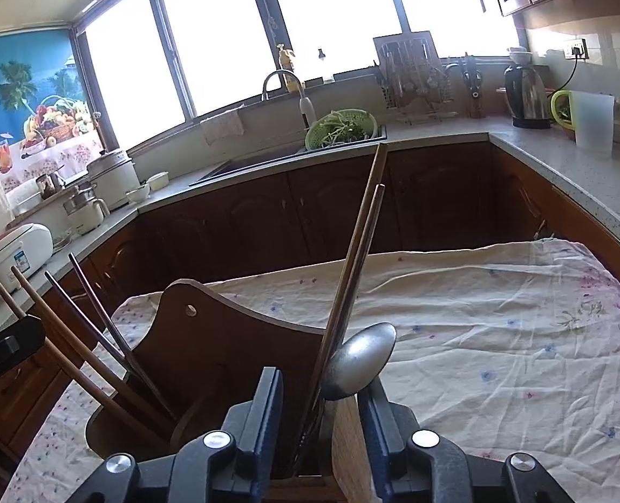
So how far away from us is the spot at pixel (246, 117) in this picture? (Unit: cm) around 162.8 cm
What is the distance between the camera and the spot at pixel (367, 152)? (Unit: cm) around 107.6 cm
how far apart the spot at pixel (246, 117) and the spot at pixel (551, 201)
(Unit: cm) around 147.2 cm
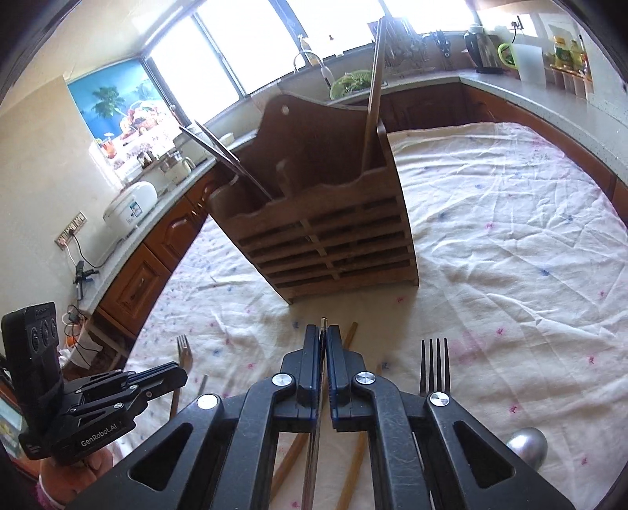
So how far away from us is the spot at pixel (160, 192) in this picture? (Unit: cm) around 133.7 cm
What is the distance between the camera and the spot at pixel (346, 259)? (Unit: cm) around 20.3 cm
how far apart the spot at pixel (260, 303) and the spot at pixel (486, 212)
(Unit: cm) around 28.8 cm
